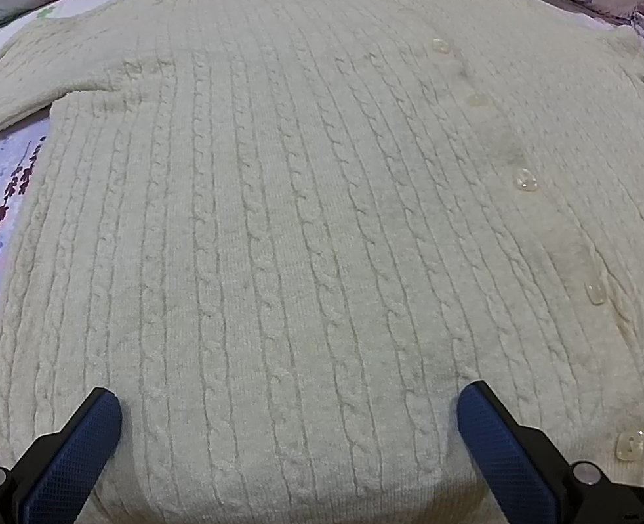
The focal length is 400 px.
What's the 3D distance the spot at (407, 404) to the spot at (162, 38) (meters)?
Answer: 0.254 m.
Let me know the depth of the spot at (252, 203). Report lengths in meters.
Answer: 0.142 m.
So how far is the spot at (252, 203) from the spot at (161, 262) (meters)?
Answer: 0.038 m.
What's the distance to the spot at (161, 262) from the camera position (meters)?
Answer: 0.128 m.
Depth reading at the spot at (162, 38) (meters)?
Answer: 0.221 m.
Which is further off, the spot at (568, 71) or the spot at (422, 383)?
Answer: The spot at (568, 71).
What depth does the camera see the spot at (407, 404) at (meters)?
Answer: 0.106 m.
